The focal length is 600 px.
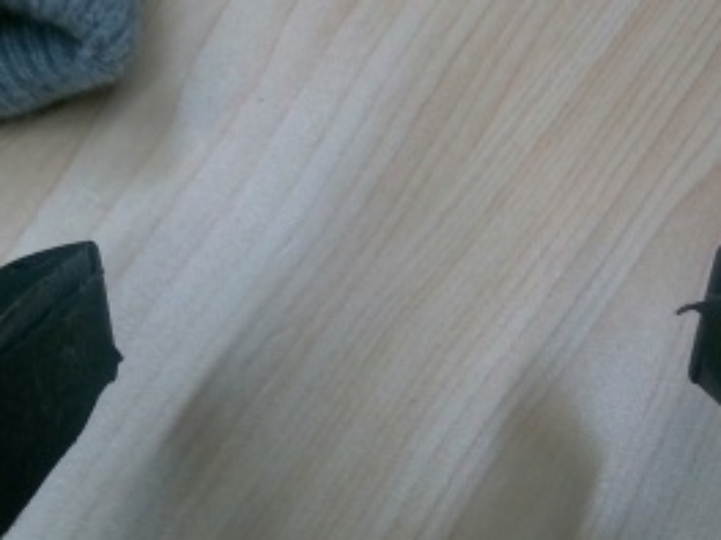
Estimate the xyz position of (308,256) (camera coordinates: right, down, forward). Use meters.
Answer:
(-0.011, -0.003, 0.125)

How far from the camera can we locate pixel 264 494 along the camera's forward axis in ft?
0.350

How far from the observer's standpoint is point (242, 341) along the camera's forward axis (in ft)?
0.385

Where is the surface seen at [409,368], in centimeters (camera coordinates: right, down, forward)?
(1.0, 1.9, 11.7)

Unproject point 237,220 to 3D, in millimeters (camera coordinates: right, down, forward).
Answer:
(-27, -11, 128)

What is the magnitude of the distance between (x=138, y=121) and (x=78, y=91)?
0.55 inches

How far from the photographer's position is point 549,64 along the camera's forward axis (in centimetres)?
15.0

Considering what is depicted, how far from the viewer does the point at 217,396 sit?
11.3cm

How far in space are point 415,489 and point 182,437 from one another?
4.4 cm

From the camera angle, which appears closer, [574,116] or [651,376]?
[651,376]

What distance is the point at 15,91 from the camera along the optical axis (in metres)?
0.123

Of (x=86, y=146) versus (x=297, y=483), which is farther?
(x=86, y=146)

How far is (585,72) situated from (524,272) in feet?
0.196

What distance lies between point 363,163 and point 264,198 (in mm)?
24

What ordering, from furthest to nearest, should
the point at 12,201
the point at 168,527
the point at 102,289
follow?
the point at 12,201, the point at 168,527, the point at 102,289

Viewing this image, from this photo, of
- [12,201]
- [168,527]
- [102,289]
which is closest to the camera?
[102,289]

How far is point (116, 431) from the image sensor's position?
0.109 m

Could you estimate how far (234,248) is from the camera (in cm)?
12.5

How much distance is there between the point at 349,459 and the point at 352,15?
110mm

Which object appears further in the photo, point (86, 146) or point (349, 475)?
point (86, 146)

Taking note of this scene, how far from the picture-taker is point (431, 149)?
13.8 centimetres

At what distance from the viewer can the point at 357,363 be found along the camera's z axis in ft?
0.384

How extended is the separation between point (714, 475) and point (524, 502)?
0.037 m
